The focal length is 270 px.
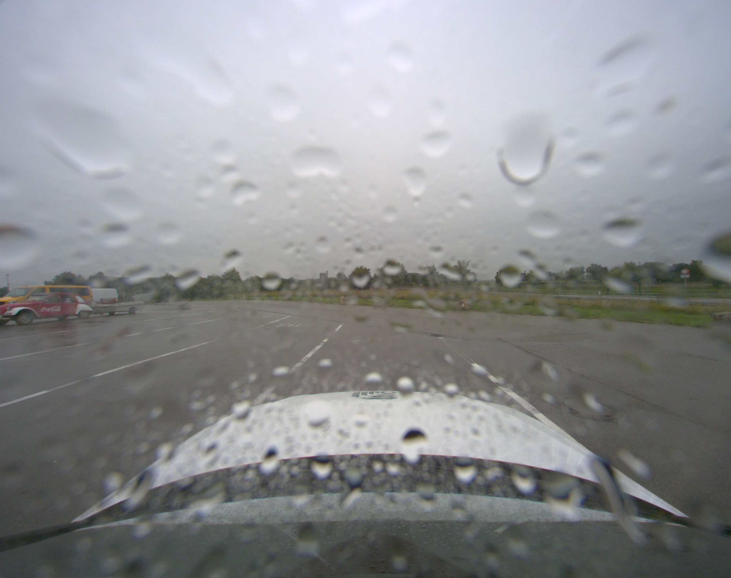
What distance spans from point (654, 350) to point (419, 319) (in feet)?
25.2

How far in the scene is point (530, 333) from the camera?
27.5 feet

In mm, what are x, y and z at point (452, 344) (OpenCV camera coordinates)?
(2209, 1526, 7394)

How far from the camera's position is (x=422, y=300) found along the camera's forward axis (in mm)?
20429

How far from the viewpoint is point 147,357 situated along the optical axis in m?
6.44

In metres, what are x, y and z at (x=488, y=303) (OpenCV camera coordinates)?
(7.21, 0.97, 16.72)

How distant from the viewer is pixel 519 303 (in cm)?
1553

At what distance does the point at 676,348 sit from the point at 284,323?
1259 centimetres

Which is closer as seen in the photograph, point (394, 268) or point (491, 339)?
point (491, 339)

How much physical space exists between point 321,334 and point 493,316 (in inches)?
307

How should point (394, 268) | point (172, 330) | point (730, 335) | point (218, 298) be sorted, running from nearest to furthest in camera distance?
point (730, 335)
point (172, 330)
point (394, 268)
point (218, 298)

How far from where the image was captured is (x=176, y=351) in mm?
6938

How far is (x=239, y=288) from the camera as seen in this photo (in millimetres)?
71772

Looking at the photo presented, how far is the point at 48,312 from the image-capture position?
45.2 ft

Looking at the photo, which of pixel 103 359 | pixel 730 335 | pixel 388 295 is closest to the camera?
pixel 103 359

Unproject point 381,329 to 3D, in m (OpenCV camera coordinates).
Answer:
(0.42, 1.55, 10.12)

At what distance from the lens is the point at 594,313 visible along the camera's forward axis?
1146 cm

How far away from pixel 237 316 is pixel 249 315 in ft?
2.31

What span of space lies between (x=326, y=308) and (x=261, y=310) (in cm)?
518

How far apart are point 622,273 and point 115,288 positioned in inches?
4568

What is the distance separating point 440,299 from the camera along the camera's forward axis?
19.5 meters

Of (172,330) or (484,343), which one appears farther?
(172,330)

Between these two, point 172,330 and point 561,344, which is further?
point 172,330
